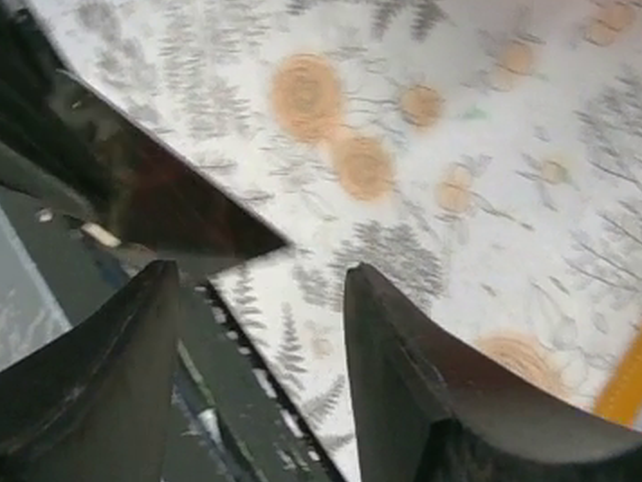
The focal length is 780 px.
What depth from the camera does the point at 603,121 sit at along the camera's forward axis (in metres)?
0.273

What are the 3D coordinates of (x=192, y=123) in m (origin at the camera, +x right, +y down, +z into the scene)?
(-0.066, -0.059, 0.389)

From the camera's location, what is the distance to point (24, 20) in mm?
451

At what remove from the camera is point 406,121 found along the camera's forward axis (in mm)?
317

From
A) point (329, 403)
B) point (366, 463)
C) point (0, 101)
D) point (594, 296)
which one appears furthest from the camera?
point (329, 403)

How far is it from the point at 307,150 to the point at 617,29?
0.140 m

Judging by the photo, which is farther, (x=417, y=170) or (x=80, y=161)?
(x=417, y=170)

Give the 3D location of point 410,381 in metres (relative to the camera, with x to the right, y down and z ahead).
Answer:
(0.010, 0.016, 0.090)

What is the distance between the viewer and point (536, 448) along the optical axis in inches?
2.59

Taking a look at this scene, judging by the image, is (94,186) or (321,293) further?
(321,293)

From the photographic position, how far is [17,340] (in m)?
0.537

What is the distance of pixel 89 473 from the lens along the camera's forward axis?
0.076 meters

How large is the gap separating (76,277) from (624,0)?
1.129 ft

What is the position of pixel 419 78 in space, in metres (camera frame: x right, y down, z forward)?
(0.038, -0.065, 0.309)

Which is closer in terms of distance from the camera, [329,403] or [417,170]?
[417,170]

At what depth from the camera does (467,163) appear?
307 millimetres

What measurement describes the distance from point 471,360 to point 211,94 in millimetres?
300

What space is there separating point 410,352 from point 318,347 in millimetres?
278

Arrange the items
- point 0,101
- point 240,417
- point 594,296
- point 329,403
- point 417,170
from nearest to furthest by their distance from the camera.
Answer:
point 0,101 → point 594,296 → point 417,170 → point 329,403 → point 240,417

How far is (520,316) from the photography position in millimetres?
310

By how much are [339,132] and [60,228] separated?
0.719 feet

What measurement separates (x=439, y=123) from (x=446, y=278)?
0.208 ft

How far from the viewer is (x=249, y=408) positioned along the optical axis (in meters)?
0.412
